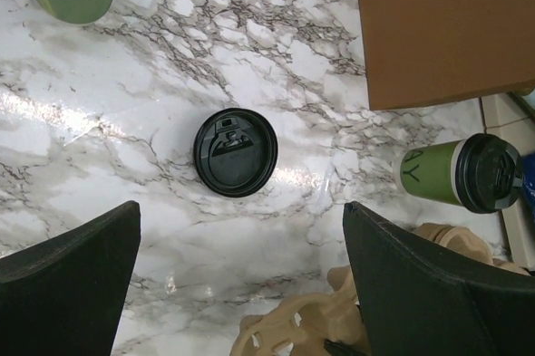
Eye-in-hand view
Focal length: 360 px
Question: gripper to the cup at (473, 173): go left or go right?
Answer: right

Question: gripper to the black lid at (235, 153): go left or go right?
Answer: left

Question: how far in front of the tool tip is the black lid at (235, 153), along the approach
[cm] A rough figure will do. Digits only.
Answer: 17

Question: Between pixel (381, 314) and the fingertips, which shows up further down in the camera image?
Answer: pixel (381, 314)

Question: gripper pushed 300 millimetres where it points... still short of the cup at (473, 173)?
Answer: no

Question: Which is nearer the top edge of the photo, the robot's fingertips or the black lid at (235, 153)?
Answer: the black lid at (235, 153)

